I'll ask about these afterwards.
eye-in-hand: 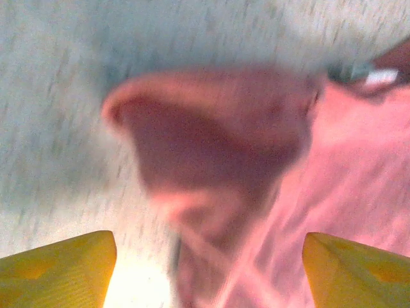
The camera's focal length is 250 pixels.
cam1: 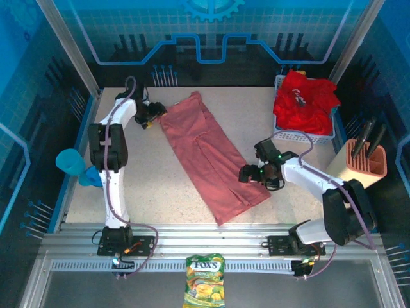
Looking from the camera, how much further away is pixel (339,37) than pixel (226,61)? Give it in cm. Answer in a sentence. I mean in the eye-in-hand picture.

Pixel (339,37) is farther by 2.9 cm.

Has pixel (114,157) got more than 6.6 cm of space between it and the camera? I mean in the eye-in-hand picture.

Yes

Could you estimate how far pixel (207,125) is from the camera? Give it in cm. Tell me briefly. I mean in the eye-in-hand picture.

Estimated at 11.1 cm.

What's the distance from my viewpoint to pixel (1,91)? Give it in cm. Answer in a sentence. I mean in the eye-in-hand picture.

The depth is 8.7 cm.

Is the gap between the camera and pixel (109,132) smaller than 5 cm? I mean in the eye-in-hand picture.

No

